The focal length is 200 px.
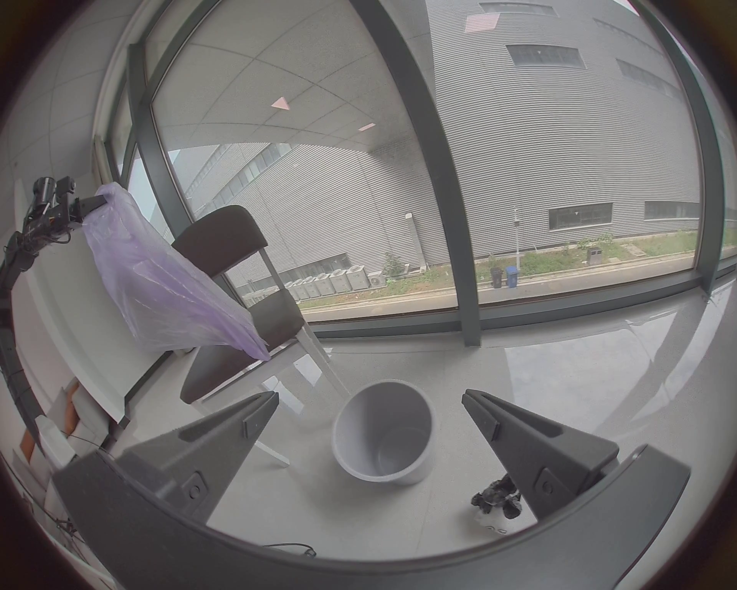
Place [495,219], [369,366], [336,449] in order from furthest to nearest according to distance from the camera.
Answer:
[369,366], [495,219], [336,449]

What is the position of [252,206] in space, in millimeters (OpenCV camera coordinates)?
(-583, -447, 864)

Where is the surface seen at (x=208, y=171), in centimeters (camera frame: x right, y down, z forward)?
(-89.5, -69.4, 81.7)

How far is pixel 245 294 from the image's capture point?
1.25 m

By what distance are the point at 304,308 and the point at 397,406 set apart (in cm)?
82.5

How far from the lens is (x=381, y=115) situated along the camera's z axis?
19.99 inches

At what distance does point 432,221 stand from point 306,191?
1.687 ft

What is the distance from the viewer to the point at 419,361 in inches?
29.44

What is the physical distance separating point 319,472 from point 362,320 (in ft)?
2.24

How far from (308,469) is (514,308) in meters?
0.94

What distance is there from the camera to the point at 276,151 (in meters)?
0.67

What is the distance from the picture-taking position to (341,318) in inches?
42.16

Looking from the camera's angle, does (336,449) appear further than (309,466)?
No

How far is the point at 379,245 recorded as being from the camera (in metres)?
0.79

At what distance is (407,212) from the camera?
0.68 meters

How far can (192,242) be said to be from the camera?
54.1cm

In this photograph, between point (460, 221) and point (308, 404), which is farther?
point (308, 404)

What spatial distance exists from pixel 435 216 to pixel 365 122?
0.40 metres

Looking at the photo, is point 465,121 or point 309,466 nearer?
point 465,121

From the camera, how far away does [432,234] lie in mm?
696

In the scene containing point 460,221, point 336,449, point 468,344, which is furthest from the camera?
point 468,344

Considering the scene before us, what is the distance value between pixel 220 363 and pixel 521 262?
0.97 metres

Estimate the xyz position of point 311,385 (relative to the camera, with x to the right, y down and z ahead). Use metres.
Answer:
(-0.257, 0.407, 0.841)
